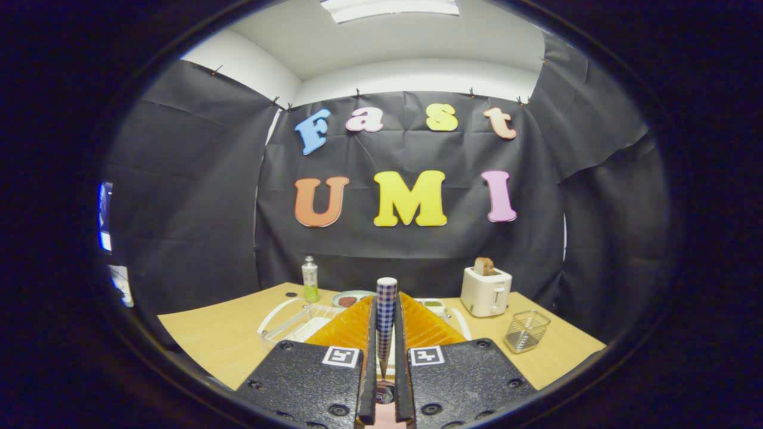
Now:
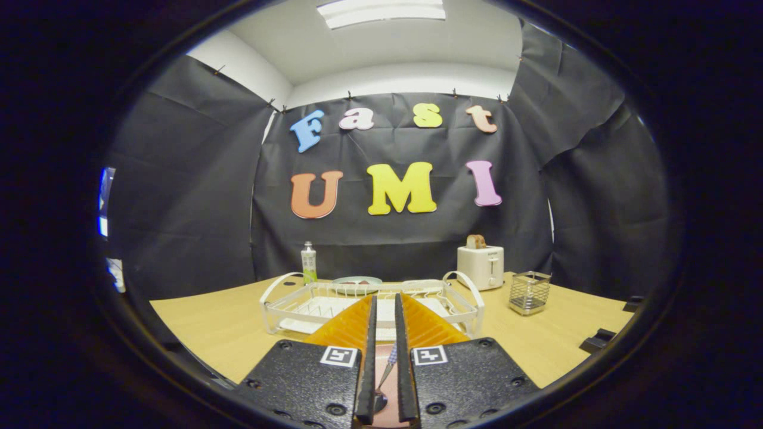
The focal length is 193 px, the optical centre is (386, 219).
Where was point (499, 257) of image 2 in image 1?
[506, 286]
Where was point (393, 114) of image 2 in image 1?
[405, 114]
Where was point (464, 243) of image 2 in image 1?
[471, 263]
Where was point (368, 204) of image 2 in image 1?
[374, 214]
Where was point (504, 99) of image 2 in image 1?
[524, 101]
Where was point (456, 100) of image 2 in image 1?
[473, 101]
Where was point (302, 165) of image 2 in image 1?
[307, 169]
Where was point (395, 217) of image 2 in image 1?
[402, 229]
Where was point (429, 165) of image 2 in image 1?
[441, 175]
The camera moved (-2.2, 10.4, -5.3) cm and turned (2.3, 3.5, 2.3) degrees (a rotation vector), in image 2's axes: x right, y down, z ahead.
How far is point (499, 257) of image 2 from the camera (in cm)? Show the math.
In image 1: (506, 286)
Lens distortion: too large to triangulate
Estimated depth ~ 54.6 cm
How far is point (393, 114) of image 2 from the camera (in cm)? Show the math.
In image 1: (405, 114)
Lens distortion: too large to triangulate
Estimated depth ~ 107.9 cm
